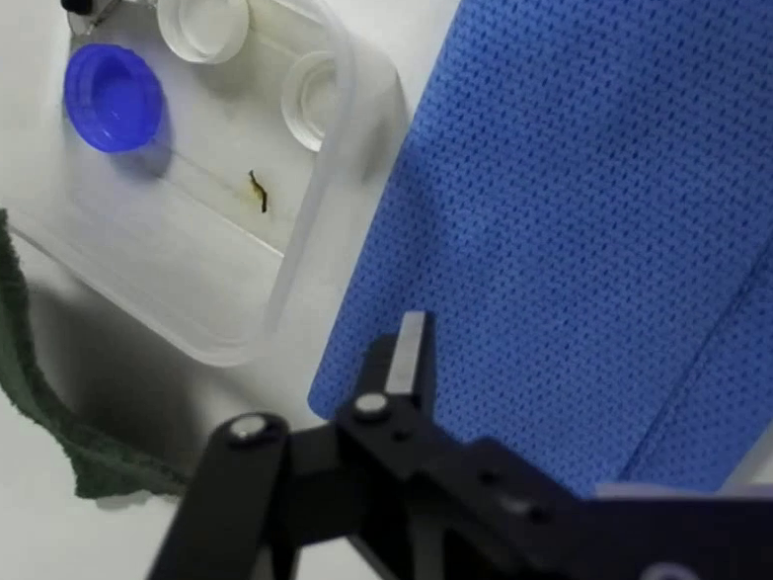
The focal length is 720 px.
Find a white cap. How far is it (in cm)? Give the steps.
Pixel: (200, 8)
Opposite edges: (157, 10), (248, 17)
Size in pixels = √((248 − 157)² + (17 − 10)²) = 91 px
Real size ≈ 3.3 cm
Depth = focal length × real size / size in pixels = 720 × 3.3 / 91 = 26.1 cm
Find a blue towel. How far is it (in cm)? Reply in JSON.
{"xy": [678, 30], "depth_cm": 18.6}
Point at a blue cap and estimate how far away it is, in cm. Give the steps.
Pixel: (113, 97)
Opposite edges: (113, 45), (113, 151)
Size in pixels = 151 − 45 = 106 px
Real size ≈ 3.9 cm
Depth = focal length × real size / size in pixels = 720 × 3.9 / 106 = 26.5 cm
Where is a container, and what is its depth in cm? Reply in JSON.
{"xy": [143, 215], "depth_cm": 29.4}
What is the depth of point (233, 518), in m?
0.090
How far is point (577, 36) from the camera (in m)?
0.197
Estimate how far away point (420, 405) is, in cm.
12.3
